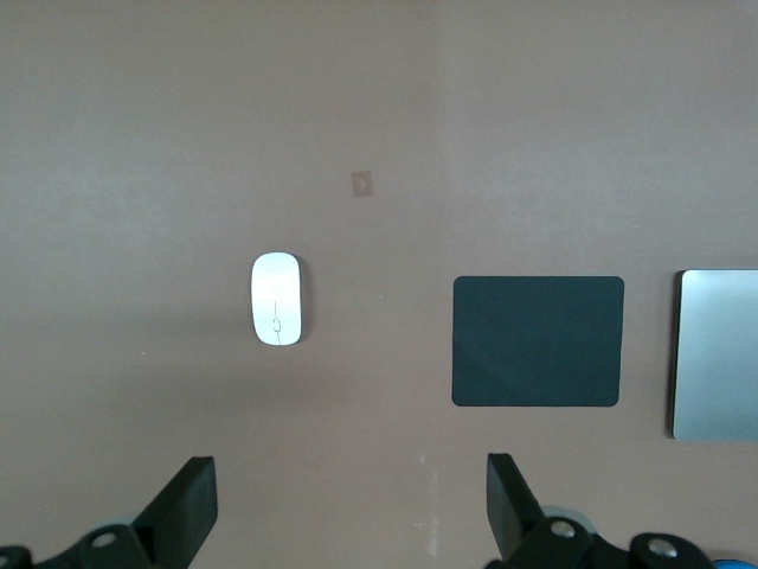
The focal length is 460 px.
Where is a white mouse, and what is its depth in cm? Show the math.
Pixel: (275, 281)
Edge pixels: (274, 252), (277, 345)
Apparent size = sqrt((277 - 274)^2 + (345 - 252)^2) = 93 px
Actual size: about 11.4 cm
Depth = focal length * actual size / apparent size = 460 * 11.4 / 93 = 56.4 cm
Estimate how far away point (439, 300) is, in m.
0.563
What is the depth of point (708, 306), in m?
0.552
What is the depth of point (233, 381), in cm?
58.1
